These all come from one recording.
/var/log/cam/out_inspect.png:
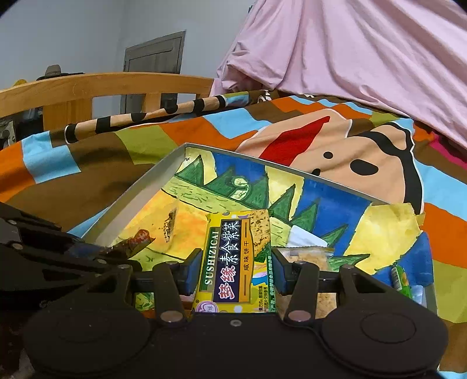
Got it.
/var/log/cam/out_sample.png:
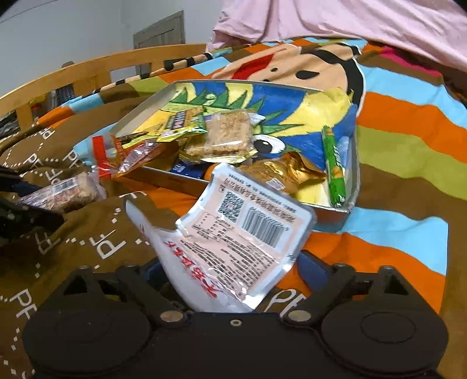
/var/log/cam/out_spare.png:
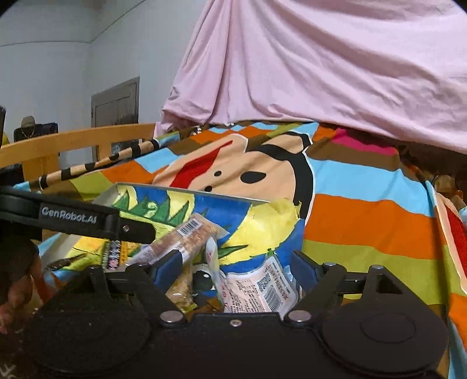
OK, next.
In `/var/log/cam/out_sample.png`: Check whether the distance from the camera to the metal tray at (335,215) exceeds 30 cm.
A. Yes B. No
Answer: B
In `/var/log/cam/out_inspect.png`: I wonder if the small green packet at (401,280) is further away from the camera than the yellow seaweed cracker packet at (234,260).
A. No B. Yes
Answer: B
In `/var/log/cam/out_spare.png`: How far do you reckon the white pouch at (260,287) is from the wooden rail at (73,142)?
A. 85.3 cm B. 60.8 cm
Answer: B
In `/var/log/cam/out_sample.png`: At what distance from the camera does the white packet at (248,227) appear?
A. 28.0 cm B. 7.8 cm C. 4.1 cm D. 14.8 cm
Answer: D
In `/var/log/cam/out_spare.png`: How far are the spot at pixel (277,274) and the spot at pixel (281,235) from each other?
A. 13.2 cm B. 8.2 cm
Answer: B
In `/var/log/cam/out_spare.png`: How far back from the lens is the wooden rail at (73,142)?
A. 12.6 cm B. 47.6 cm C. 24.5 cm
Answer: B
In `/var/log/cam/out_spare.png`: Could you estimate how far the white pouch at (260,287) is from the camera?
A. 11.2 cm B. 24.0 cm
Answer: B
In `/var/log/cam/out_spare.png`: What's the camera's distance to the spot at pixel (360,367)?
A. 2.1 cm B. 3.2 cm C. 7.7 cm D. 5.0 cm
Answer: B
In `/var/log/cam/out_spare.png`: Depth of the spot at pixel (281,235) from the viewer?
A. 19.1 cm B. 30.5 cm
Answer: B
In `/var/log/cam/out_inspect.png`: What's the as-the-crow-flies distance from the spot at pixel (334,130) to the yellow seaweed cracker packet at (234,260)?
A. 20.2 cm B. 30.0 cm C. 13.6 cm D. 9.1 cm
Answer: B
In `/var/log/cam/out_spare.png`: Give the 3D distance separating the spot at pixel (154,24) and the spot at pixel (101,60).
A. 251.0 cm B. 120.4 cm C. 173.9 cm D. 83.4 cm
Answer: D
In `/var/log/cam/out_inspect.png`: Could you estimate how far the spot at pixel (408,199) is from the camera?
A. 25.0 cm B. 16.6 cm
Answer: A
